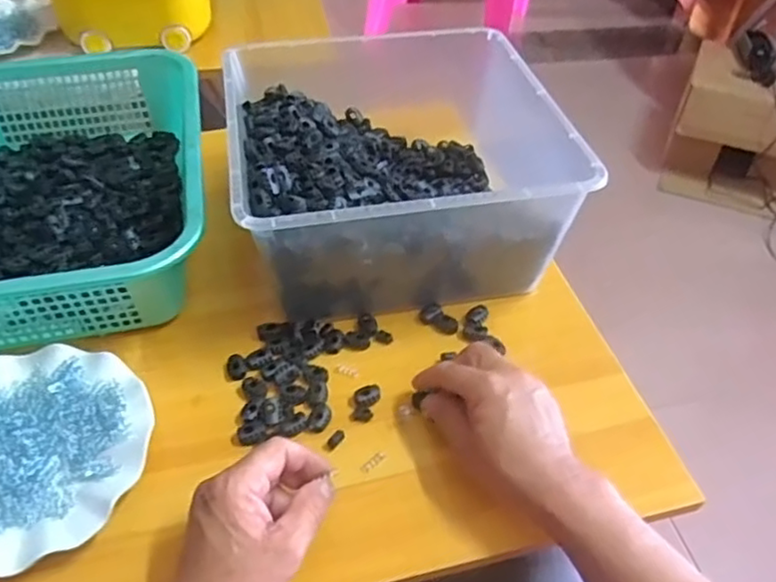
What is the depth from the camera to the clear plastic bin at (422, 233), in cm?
64.7
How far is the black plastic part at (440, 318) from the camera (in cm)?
60.1
